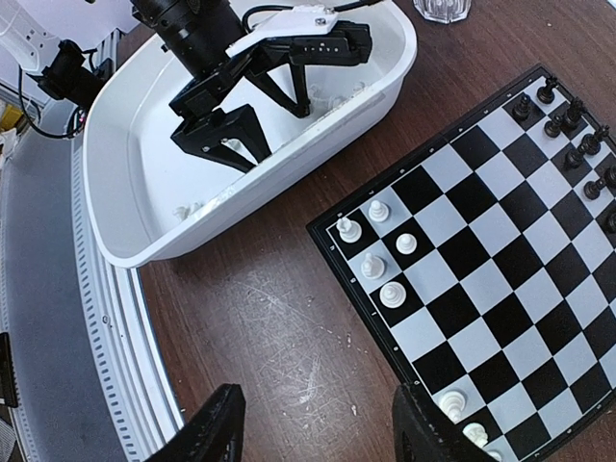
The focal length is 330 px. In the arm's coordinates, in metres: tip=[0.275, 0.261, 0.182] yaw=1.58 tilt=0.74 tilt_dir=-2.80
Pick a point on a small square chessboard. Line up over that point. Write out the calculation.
Small square chessboard: pixel (503, 321)
Spot straight below the gripper: (377, 352)
Gap right in the picture ~ 0.098 m
Gap up in the picture ~ 0.014 m
Picture right, in the arm's axes = (cos(yaw), sin(yaw)) = (cos(1.58), sin(1.58)) = (-0.009, 1.000)
Picture up, in the arm's axes = (-sin(yaw), cos(yaw)) = (-1.000, -0.009)
Move = gap right * picture right + gap up * picture up = 0.098 * (-0.009, 1.000) + 0.014 * (-1.000, -0.009) = (-0.015, 0.098) m
New position = tip + move = (0.275, 0.261) + (-0.015, 0.098) = (0.260, 0.359) m
Distance to move = sqrt((-0.015)**2 + 0.098**2) = 0.099 m
Lined up before the move (within 0.02 m)? 0.099 >= 0.02, so no
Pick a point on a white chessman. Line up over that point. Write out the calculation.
White chessman: pixel (379, 211)
Spot straight below the gripper: (377, 352)
Gap right in the picture ~ 0.009 m
Gap up in the picture ~ 0.105 m
Picture right, in the arm's axes = (cos(yaw), sin(yaw)) = (cos(1.58), sin(1.58)) = (-0.009, 1.000)
Picture up, in the arm's axes = (-sin(yaw), cos(yaw)) = (-1.000, -0.009)
Move = gap right * picture right + gap up * picture up = 0.009 * (-0.009, 1.000) + 0.105 * (-1.000, -0.009) = (-0.105, 0.008) m
New position = tip + move = (0.275, 0.261) + (-0.105, 0.008) = (0.170, 0.269) m
Distance to move = sqrt((-0.105)**2 + 0.008**2) = 0.105 m
Lined up before the move (within 0.02 m)? 0.105 >= 0.02, so no
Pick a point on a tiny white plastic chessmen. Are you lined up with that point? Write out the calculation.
Tiny white plastic chessmen: pixel (349, 228)
Spot straight below the gripper: (377, 352)
Gap right in the picture ~ -0.013 m
Gap up in the picture ~ 0.092 m
Picture right, in the arm's axes = (cos(yaw), sin(yaw)) = (cos(1.58), sin(1.58)) = (-0.009, 1.000)
Picture up, in the arm's axes = (-sin(yaw), cos(yaw)) = (-1.000, -0.009)
Move = gap right * picture right + gap up * picture up = -0.013 * (-0.009, 1.000) + 0.092 * (-1.000, -0.009) = (-0.092, -0.014) m
New position = tip + move = (0.275, 0.261) + (-0.092, -0.014) = (0.183, 0.247) m
Distance to move = sqrt((-0.092)**2 + (-0.014)**2) = 0.093 m
Lined up (within 0.02 m)? 0.093 >= 0.02, so no
